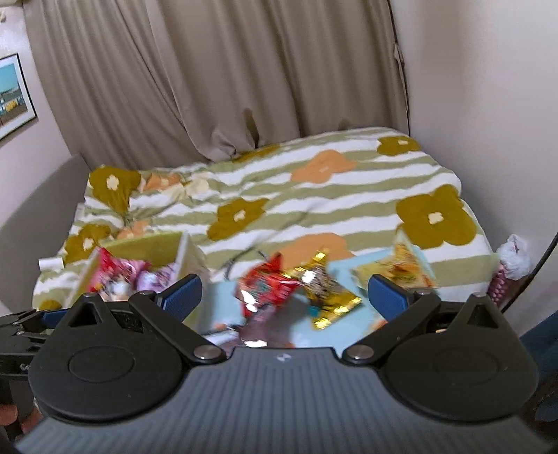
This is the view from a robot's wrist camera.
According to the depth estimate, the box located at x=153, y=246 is 48 cm from the camera.
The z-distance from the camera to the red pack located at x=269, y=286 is 39 cm.
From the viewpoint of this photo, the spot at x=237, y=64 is 116 cm away.
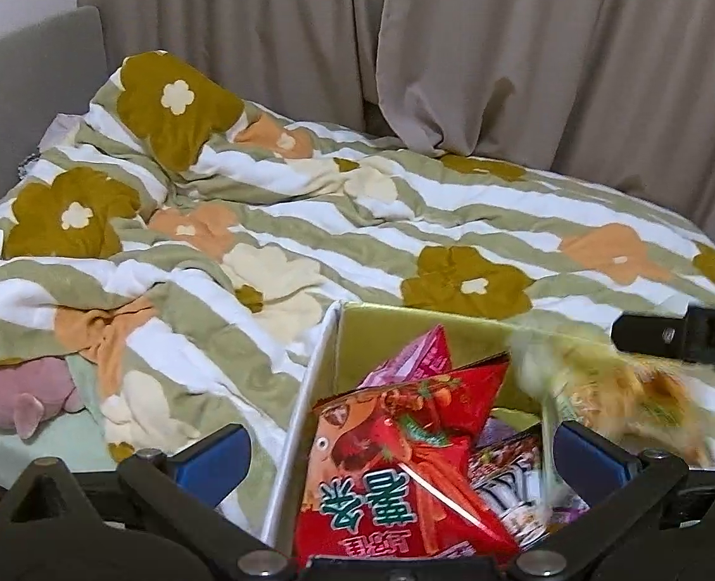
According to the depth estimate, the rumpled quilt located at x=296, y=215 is 96 cm from the camera.
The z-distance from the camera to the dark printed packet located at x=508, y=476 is 23 cm.
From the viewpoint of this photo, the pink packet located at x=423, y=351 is 27 cm away.
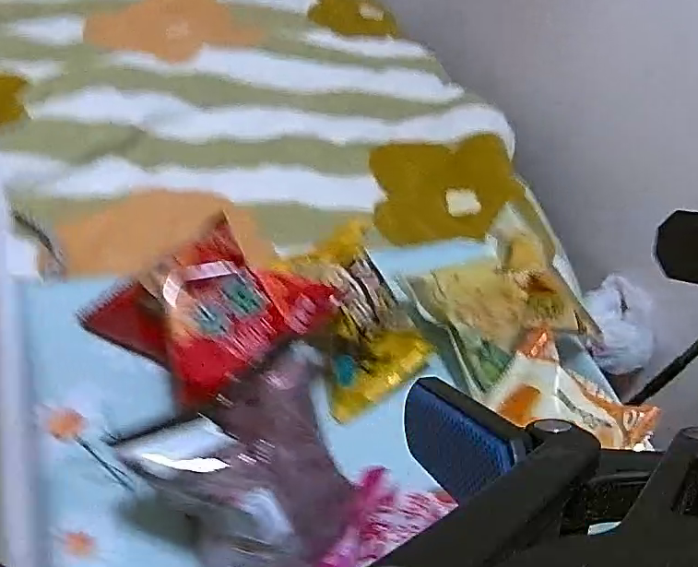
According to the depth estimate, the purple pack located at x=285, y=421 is 31 cm from the camera.
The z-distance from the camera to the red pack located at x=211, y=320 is 36 cm.
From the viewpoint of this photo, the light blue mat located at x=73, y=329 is 40 cm away.
